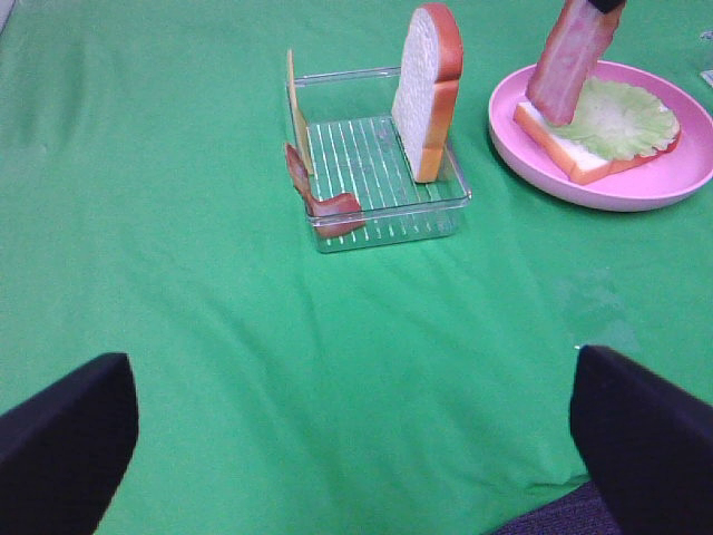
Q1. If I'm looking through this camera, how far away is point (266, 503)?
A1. about 13.4 in

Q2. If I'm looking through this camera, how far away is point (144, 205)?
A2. about 19.8 in

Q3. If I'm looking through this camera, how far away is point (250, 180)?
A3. about 20.6 in

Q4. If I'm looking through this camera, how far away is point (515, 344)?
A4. about 16.1 in

